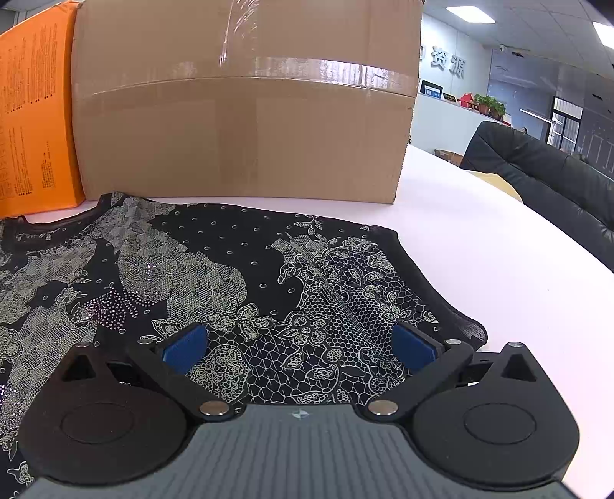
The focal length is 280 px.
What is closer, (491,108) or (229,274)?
(229,274)

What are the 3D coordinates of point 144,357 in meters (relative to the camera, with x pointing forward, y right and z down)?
(0.074, -0.047, 0.031)

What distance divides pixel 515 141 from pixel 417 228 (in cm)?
149.3

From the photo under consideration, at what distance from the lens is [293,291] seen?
7.66 inches

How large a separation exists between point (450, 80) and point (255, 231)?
18.563ft

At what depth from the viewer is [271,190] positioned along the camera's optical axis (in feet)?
1.09

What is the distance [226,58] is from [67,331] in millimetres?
289

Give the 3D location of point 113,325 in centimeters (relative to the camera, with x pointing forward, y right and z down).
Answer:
(15.0, -11.7, 4.4)

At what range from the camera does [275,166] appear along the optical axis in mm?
317

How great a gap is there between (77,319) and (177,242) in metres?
0.11

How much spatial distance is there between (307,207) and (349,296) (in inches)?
6.09

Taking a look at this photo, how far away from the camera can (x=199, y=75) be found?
24.8 cm

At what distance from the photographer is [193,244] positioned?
9.19 inches

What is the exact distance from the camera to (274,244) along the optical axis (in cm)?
24.1

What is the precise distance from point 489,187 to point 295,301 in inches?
23.39

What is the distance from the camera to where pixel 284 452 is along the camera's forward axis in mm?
44

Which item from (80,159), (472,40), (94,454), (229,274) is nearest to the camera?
(94,454)

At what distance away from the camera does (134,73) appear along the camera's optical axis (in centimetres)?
23.3

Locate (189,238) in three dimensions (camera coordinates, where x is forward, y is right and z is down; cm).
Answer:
(24.2, -9.6, -1.6)

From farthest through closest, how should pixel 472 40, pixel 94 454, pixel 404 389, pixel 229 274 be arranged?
pixel 472 40
pixel 229 274
pixel 404 389
pixel 94 454

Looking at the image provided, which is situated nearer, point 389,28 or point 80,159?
point 389,28

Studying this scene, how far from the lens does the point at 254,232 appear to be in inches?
10.09

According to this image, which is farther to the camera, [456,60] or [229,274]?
[456,60]
